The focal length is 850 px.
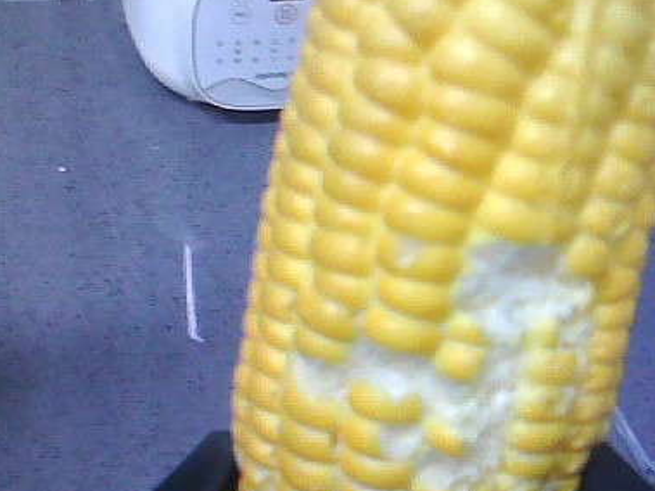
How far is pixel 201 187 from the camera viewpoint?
664 millimetres

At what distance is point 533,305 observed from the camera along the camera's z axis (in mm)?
87

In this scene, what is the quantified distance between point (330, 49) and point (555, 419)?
0.046 metres

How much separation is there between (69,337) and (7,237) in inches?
3.92

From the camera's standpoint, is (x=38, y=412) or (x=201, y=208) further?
(x=201, y=208)

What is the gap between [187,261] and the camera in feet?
2.002

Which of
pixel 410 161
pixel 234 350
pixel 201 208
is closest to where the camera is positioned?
pixel 410 161

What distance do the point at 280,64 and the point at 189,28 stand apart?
0.254 ft

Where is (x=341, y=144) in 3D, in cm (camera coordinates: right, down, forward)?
(0.2, -1.0, 8.6)

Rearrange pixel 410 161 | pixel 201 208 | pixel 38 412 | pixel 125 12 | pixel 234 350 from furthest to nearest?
pixel 125 12
pixel 201 208
pixel 234 350
pixel 38 412
pixel 410 161

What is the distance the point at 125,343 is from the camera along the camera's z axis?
1.818 ft

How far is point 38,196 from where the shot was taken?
0.636 m

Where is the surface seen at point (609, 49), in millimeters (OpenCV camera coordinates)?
(27, -19, 81)

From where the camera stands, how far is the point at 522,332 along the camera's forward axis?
0.087 m

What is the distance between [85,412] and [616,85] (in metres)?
0.479

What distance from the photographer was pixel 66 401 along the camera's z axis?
0.518m

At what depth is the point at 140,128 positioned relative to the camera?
70.0cm

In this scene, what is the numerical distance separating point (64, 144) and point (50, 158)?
0.061ft

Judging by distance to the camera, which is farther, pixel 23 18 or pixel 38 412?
pixel 23 18

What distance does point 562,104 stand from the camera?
0.081 m

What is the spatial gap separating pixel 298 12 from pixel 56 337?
30.9 cm

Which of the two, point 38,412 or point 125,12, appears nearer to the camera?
point 38,412

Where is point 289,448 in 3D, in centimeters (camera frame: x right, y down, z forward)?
(-0.4, 2.2, 9.4)
